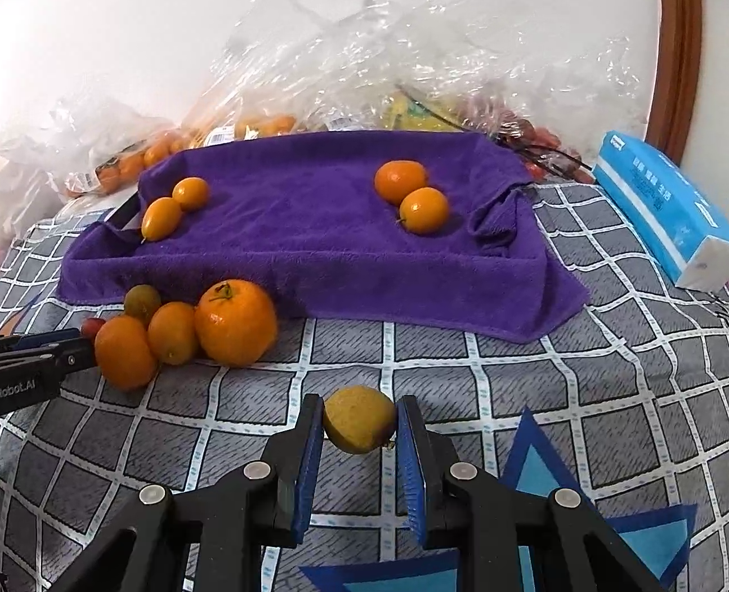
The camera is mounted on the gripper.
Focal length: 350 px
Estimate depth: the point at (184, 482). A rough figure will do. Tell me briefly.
Roughly 121 mm from the viewpoint.
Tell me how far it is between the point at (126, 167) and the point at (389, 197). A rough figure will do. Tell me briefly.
Straight line: 391 mm.
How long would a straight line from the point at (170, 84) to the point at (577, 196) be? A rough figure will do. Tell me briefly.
Looks like 566 mm.
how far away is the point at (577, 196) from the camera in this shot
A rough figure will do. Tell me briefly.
The point at (577, 196) sits about 265 mm away.
